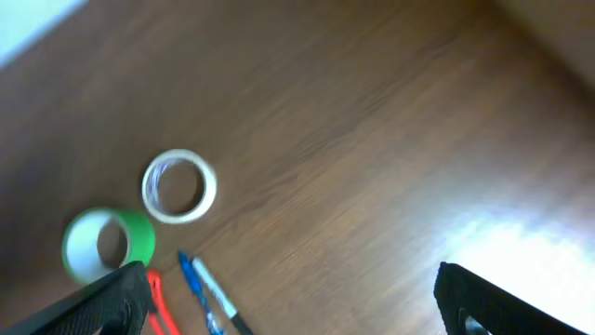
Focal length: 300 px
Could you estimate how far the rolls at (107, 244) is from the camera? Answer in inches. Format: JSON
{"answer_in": 15.9}

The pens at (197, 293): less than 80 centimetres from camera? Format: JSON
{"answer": true}

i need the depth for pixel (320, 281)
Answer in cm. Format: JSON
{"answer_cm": 38.1}

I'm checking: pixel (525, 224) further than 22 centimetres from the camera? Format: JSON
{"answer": true}

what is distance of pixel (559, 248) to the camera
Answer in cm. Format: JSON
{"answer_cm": 37.0}

